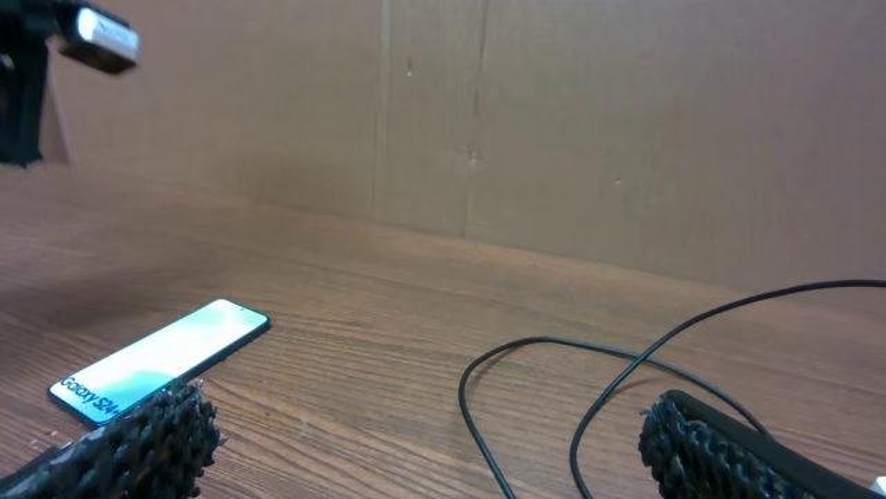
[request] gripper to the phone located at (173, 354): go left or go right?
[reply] left
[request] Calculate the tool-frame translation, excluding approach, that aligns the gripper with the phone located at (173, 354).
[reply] 9.1 inches left and 6.8 inches down
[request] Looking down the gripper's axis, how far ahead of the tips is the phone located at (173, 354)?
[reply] about 9.4 inches
